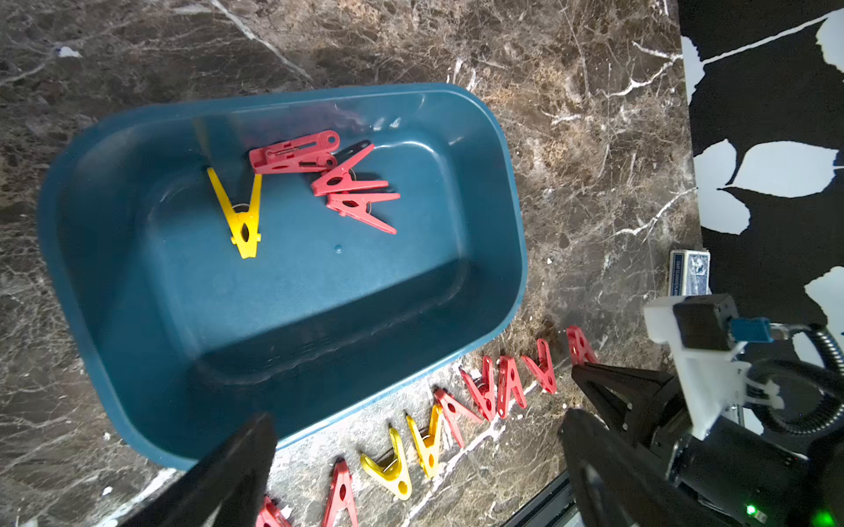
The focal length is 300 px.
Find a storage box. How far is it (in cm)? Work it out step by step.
Position in the image: (137, 365)
Edge pixels: (250, 97), (329, 423)
Size in the image = √((329 - 250)² + (423 - 97)²) = 335 px
Actual size ≈ 16.3 cm
Distance from the camera = focal length · actual size / size in the image = 300 · 16.3 / 335 = 14.6 cm
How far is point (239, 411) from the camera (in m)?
0.177
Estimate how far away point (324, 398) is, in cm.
17.8
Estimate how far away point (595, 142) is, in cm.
34.7
